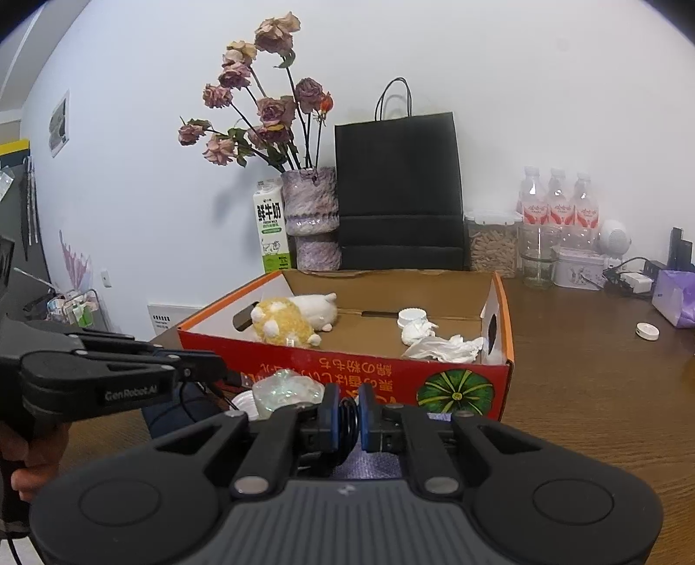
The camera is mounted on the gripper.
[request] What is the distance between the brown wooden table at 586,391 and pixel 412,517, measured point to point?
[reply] 12.6 in.
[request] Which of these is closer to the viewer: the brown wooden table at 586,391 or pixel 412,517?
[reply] Pixel 412,517.
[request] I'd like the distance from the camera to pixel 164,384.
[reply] 5.6 in.
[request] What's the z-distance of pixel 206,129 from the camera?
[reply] 25.0 in.
